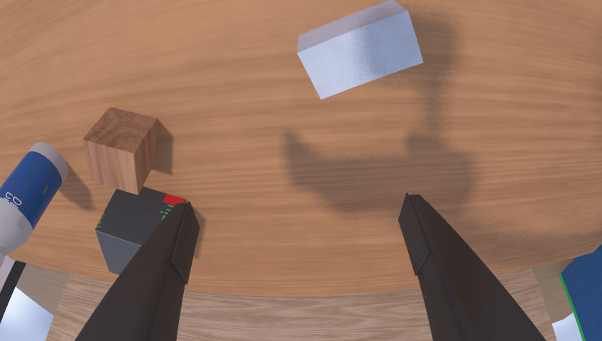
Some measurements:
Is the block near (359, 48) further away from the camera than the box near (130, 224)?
No
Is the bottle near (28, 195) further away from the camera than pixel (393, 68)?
Yes
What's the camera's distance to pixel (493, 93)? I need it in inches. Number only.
7.5
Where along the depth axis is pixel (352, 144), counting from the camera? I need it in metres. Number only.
0.229
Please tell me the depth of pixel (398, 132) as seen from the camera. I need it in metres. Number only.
0.220
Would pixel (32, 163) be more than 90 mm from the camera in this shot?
Yes
